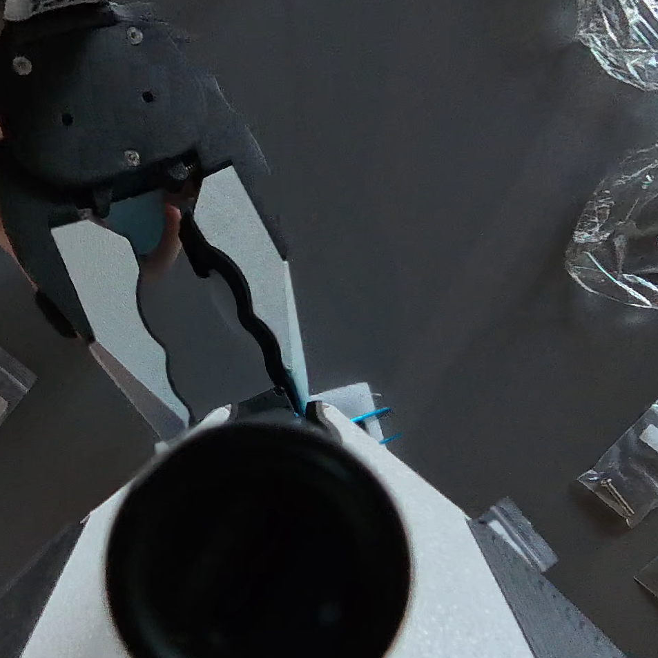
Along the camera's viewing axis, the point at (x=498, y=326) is 0.310 meters out.
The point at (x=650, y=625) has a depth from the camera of 0.269 meters.
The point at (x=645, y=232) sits 0.319 meters from the camera.
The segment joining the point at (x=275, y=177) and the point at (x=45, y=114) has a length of 0.145 meters.
